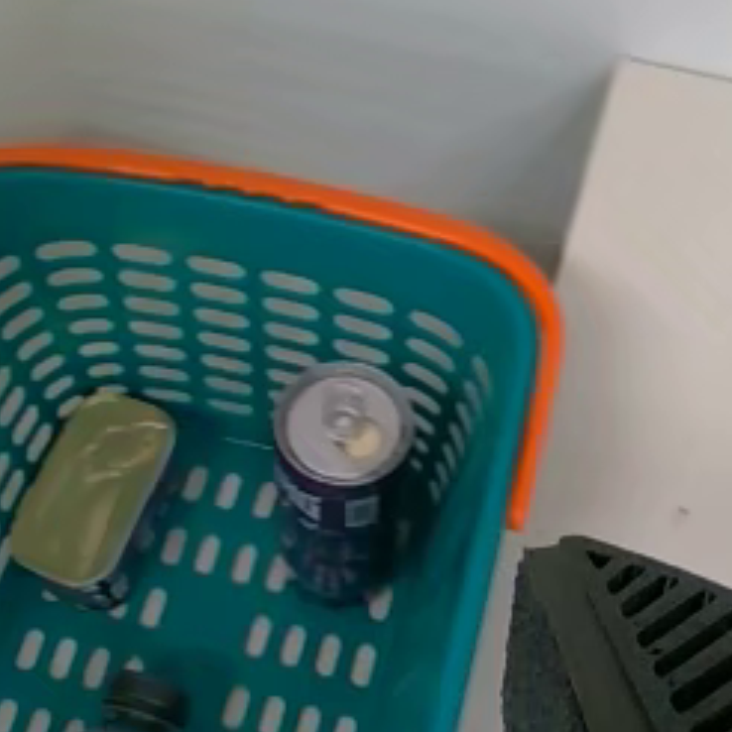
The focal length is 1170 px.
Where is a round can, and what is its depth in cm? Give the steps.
Position in the image: (346, 421)
Endpoints: (278, 483), (394, 483)
Size in the image = 394 - 278 = 116 px
Physical size: about 4.8 cm
Depth = focal length * physical size / size in the image = 1170 * 4.8 / 116 = 48.4 cm
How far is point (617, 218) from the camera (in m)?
0.502
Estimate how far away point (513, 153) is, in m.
0.614
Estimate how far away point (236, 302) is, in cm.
53.1
